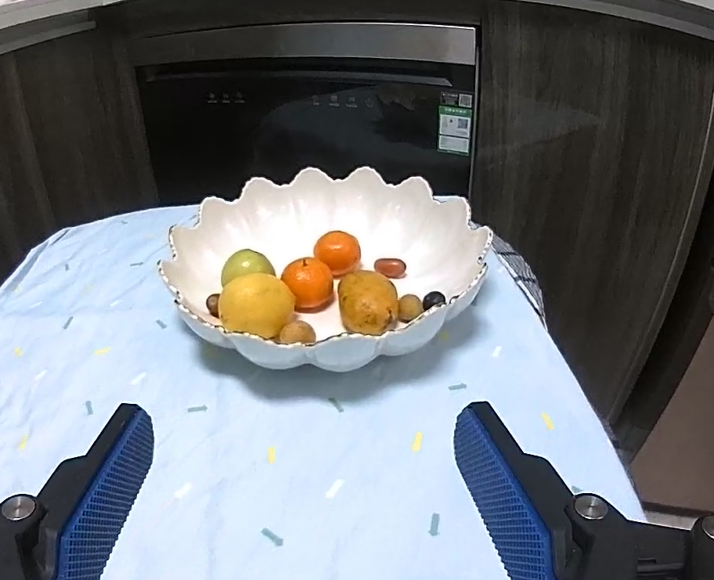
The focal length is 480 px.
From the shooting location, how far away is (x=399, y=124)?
0.635m

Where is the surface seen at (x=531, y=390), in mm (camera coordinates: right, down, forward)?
(131, 75, 340)

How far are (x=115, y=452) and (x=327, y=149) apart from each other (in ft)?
2.151

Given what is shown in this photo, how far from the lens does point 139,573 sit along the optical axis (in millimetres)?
222

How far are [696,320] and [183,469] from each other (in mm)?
618

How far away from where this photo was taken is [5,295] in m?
0.429

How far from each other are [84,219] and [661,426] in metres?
1.012

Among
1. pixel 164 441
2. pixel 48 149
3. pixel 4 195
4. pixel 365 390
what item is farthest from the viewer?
pixel 48 149

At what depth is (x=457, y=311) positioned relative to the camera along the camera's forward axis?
36.1 centimetres

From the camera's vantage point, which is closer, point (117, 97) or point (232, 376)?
point (232, 376)

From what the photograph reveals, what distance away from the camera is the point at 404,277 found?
45.9cm

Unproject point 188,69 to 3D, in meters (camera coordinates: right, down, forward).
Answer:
(-0.268, -0.362, 0.696)

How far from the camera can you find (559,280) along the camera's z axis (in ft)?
2.214

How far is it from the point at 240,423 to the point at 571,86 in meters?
0.528

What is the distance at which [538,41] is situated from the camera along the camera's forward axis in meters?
0.505

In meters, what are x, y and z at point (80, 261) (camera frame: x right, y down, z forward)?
(-0.319, -0.033, 0.495)

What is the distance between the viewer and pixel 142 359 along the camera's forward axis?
37.5cm

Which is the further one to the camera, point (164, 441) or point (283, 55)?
point (283, 55)

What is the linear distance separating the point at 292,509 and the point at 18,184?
66.9 cm

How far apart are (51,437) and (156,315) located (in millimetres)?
160

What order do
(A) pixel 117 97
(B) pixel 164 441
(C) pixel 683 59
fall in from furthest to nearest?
(A) pixel 117 97
(C) pixel 683 59
(B) pixel 164 441

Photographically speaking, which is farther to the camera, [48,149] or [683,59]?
[48,149]

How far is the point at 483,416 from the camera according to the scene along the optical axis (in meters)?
0.110
